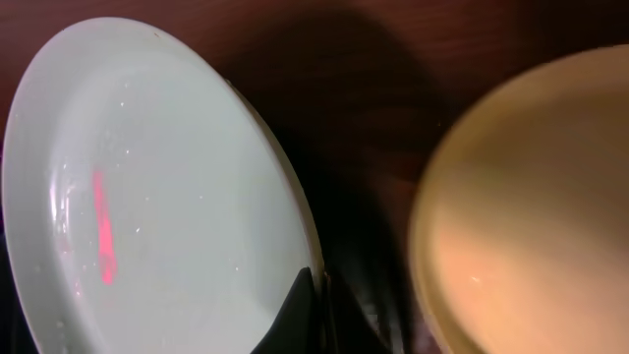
**Depth reading at point [484, 277], in inches? Leave out the unit.**
6.5

**How far is point [556, 259] from the yellow plate near [531, 216], in inches? Leave out the unit.**
0.9

**How do point [556, 259] and point [252, 94] compare, which is closer to the camera?**
point [556, 259]

**If you measured from the camera, would point [410, 59] or point [608, 245] be closer?**
point [608, 245]

**What distance separates point [410, 59] from point [484, 277], in inches? Leave out the unit.**
5.1

**How far is the yellow plate near [531, 216] from me, looking through this camera, in inches? Leave out the unit.**
6.3

